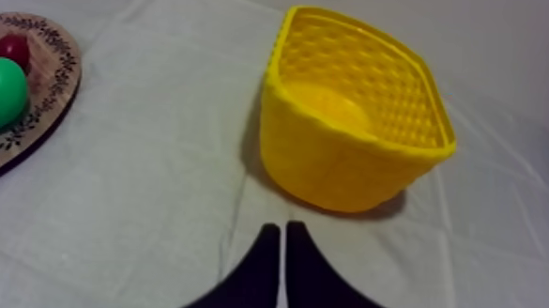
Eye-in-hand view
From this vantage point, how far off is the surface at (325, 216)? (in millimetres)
338 millimetres
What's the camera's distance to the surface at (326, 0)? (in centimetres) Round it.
60 centimetres
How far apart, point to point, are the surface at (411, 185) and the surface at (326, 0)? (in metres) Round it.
0.37 metres
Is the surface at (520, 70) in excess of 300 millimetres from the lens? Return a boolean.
true
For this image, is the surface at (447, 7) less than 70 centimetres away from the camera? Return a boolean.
true
